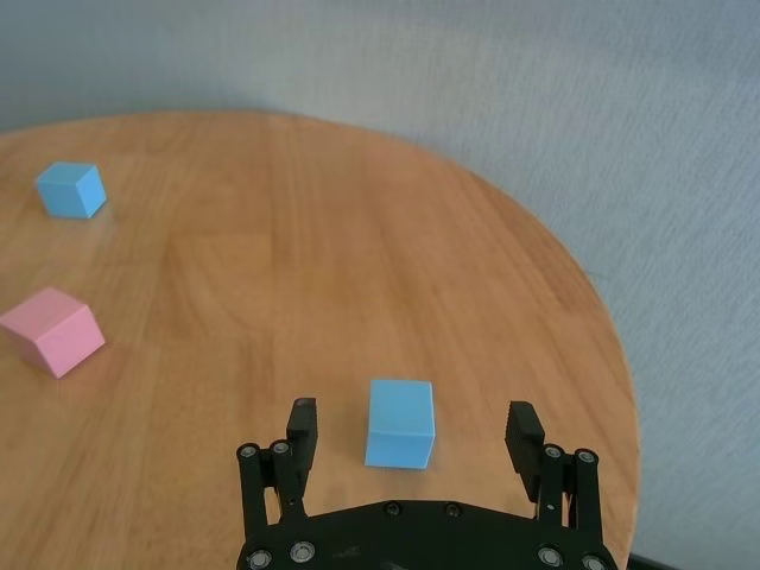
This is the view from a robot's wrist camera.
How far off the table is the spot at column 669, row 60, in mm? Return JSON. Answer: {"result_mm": 117}
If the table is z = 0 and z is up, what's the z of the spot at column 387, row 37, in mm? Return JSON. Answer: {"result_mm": 97}
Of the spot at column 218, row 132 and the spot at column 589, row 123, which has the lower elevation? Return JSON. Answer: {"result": "spot at column 218, row 132"}
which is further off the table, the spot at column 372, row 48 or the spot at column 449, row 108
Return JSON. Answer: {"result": "spot at column 372, row 48"}
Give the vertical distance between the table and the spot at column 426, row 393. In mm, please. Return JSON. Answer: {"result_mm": 31}
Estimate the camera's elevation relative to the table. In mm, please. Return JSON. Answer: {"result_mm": 212}
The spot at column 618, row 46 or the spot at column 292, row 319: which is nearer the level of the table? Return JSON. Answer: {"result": "spot at column 292, row 319"}
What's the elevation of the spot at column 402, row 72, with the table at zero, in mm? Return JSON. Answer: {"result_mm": 66}
